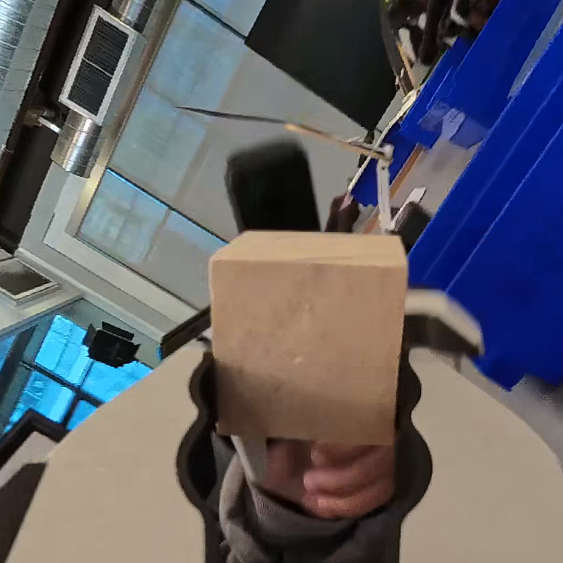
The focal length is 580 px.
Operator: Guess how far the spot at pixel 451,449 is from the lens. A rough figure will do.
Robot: 0.09 m
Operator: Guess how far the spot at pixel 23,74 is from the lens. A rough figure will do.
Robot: 3.63 m
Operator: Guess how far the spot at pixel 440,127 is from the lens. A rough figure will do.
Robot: 1.12 m
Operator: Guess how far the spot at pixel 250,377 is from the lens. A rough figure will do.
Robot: 0.12 m
